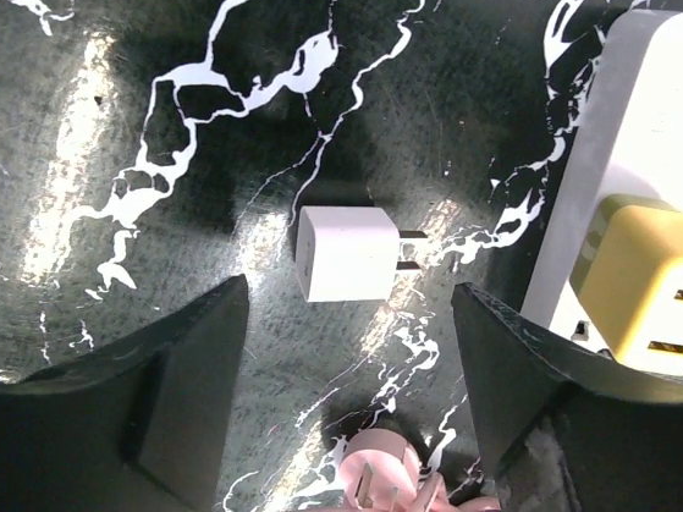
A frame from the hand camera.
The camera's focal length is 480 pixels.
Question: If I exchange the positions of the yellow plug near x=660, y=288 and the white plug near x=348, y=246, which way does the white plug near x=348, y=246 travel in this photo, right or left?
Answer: Right

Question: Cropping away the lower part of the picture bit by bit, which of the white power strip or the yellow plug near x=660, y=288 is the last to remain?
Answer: The white power strip

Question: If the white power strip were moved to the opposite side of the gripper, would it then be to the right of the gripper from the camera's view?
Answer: No

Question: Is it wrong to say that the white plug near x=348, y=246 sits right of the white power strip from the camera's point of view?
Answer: Yes

